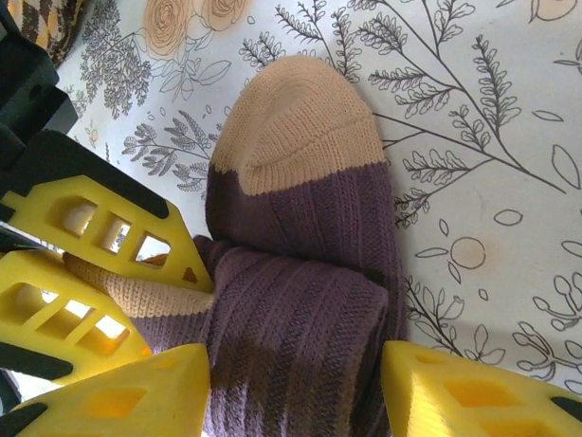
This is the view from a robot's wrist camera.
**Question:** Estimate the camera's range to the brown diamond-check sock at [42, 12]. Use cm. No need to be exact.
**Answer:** 24

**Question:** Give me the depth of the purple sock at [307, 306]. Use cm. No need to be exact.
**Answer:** 9

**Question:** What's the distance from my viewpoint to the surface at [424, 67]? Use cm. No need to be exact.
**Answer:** 11

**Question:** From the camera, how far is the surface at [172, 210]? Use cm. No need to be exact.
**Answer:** 11

